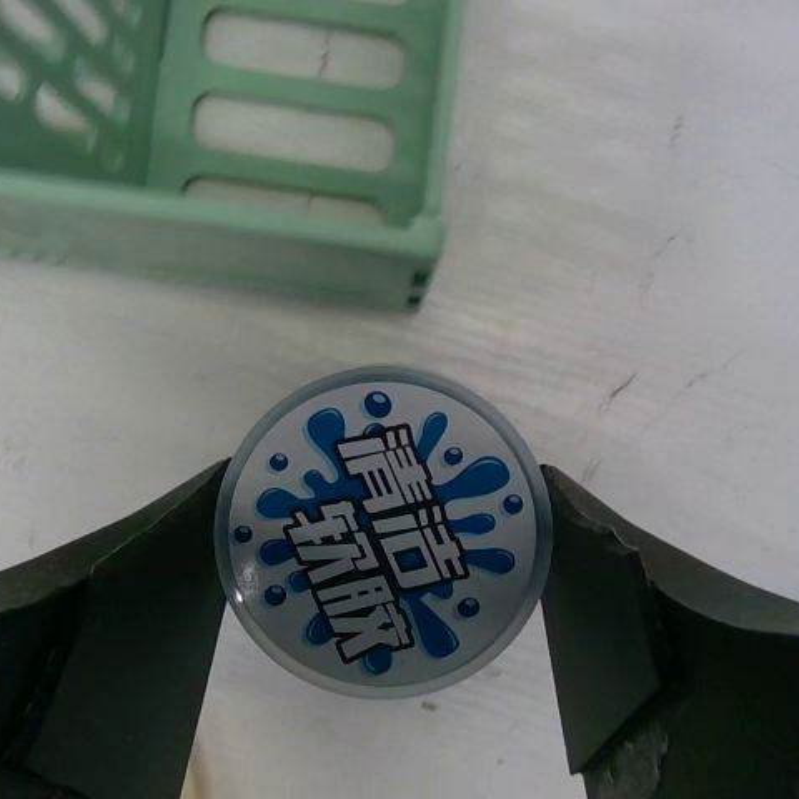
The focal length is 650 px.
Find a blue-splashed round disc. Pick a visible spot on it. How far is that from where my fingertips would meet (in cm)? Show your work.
Where the fingertips would meet: at (387, 482), depth ≈ 14.9 cm
Blue-splashed round disc: at (393, 536), depth ≈ 11.3 cm
Forward = object depth - fingertip depth = 11.3 - 14.9 = -3.6 cm
Right of the fingertips ≈ 0.3 cm
Down from the fingertips ≈ 0.5 cm
Total distance = √(forward² + right² + down²) = √((-3.6)² + 0.3² + 0.5²) = 3.6 cm
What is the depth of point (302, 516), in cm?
11.2
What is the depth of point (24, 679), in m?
0.061
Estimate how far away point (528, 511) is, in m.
0.114
